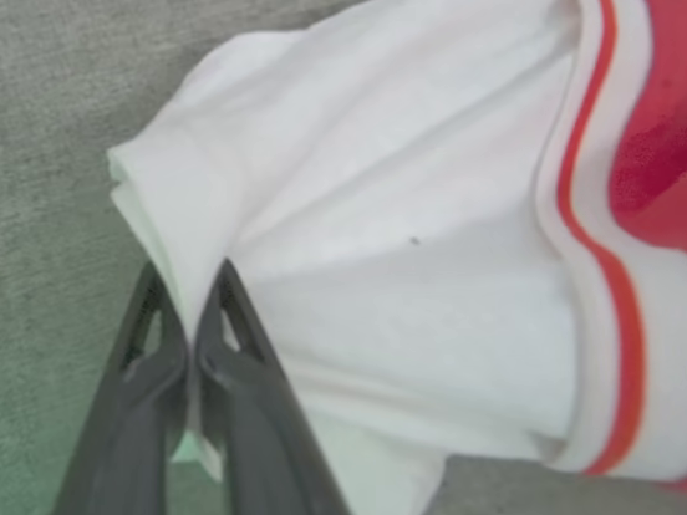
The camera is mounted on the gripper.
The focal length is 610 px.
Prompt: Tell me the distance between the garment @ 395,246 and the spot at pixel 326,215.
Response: Just about 15 millimeters.

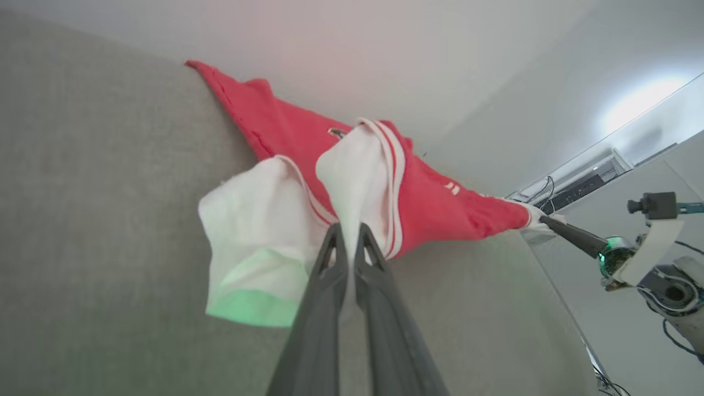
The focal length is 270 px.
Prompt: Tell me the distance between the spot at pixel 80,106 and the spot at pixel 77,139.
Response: Just about 32 millimeters.

